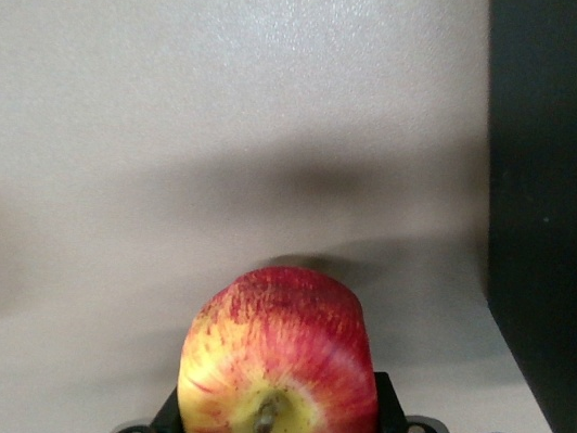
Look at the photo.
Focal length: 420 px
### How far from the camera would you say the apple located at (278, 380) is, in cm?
Depth: 12.0 cm.

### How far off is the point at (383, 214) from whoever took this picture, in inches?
Close to 7.0 in.

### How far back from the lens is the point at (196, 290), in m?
Depth: 0.194 m.

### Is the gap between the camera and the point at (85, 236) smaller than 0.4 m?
yes

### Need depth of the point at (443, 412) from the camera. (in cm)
The depth is 20.6 cm.

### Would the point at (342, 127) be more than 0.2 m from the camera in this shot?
no

